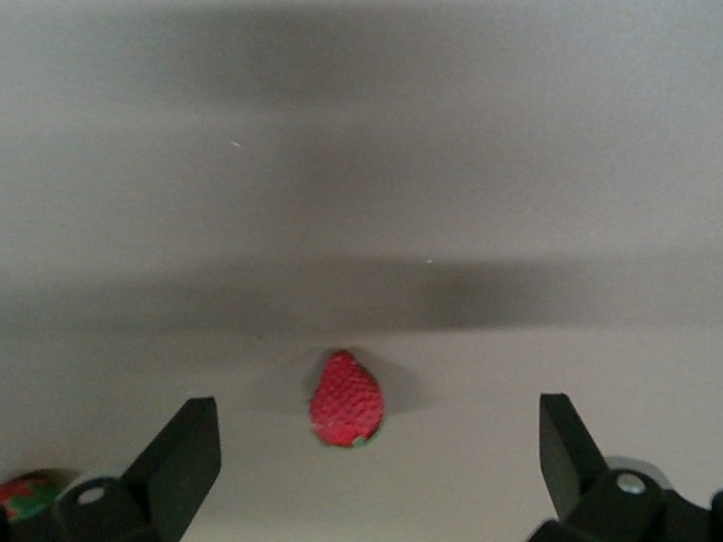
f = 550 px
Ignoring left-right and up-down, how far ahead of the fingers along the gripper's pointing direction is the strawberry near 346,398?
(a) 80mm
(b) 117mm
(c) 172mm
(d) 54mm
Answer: (d) 54mm
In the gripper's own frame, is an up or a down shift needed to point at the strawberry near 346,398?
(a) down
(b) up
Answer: (a) down
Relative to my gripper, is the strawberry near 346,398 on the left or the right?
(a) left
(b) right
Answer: (a) left
